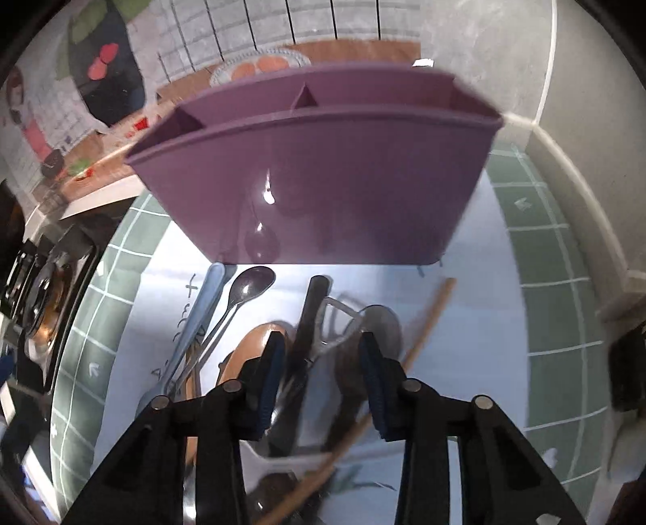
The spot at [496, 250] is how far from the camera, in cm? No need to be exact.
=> roughly 15 cm
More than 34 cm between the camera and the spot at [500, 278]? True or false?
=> false
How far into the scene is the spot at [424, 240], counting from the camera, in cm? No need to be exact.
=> roughly 13 cm
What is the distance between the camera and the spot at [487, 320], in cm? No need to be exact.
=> roughly 13 cm
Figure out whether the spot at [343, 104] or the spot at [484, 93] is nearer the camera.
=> the spot at [343, 104]
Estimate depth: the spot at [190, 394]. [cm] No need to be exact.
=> roughly 13 cm
